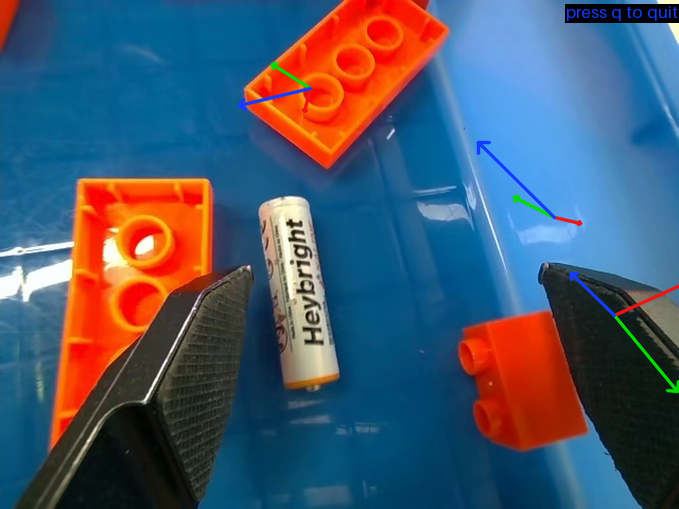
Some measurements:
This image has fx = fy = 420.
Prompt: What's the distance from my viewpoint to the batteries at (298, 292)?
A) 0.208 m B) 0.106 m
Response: B)

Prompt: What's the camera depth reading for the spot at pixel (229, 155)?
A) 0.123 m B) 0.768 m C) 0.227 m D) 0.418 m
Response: A)

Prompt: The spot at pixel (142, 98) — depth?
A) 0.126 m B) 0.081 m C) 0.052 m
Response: A)

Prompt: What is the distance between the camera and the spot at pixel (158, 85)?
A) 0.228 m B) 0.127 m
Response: B)

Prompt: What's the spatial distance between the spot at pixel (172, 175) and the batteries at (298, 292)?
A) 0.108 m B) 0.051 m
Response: B)

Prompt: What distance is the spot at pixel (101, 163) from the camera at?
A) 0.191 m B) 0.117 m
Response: B)

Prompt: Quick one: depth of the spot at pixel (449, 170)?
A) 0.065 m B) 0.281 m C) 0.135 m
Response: C)

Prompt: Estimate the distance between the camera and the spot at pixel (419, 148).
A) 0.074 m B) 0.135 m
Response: B)

